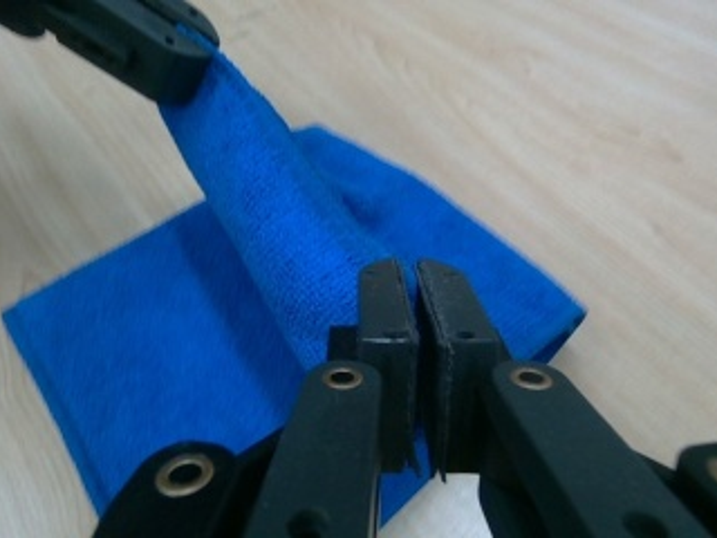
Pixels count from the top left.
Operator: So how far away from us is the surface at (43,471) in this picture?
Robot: approx. 16 centimeters
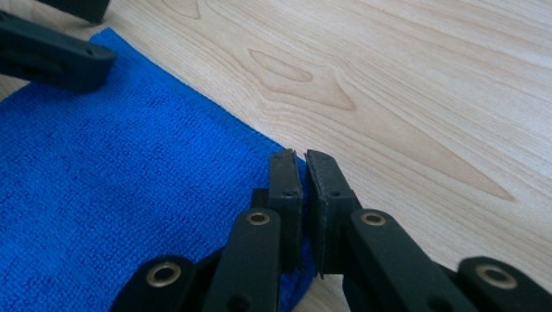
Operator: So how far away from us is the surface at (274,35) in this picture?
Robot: approx. 15 centimeters
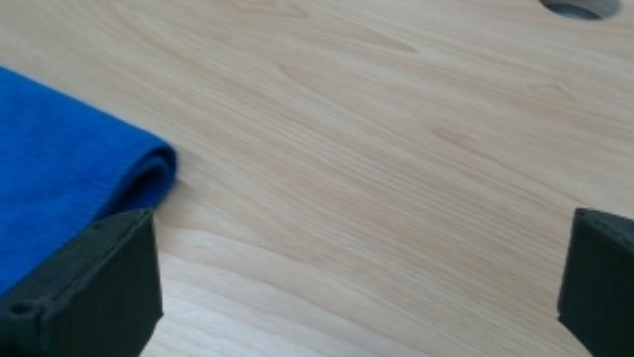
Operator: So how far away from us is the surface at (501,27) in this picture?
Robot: approx. 28 centimeters
